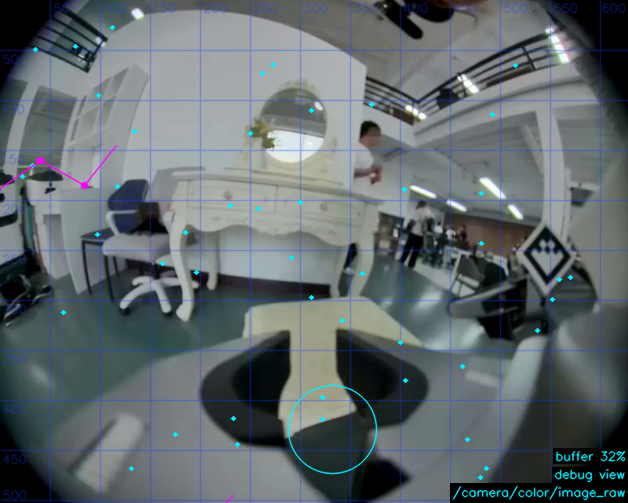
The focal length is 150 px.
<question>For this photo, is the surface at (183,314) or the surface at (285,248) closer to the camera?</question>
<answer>surface at (183,314)</answer>
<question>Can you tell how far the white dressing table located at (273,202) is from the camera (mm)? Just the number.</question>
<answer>608</answer>
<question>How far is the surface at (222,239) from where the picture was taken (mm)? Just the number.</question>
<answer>994</answer>
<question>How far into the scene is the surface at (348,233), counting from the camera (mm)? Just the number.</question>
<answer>664</answer>
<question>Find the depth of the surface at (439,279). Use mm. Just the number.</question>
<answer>3447</answer>
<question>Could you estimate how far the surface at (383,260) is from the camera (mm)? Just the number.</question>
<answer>2806</answer>
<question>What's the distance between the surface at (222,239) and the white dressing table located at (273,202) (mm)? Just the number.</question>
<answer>629</answer>
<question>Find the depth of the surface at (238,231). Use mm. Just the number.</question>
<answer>998</answer>
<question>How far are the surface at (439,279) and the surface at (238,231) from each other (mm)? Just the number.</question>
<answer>4673</answer>
